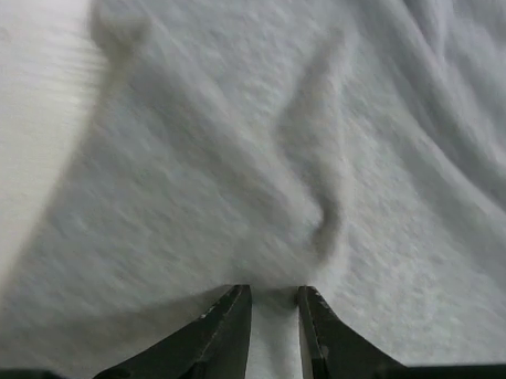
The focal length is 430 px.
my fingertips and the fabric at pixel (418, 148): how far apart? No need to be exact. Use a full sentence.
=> Distance from the claw tips to the fabric at pixel (418, 148) is estimated at 3 inches.
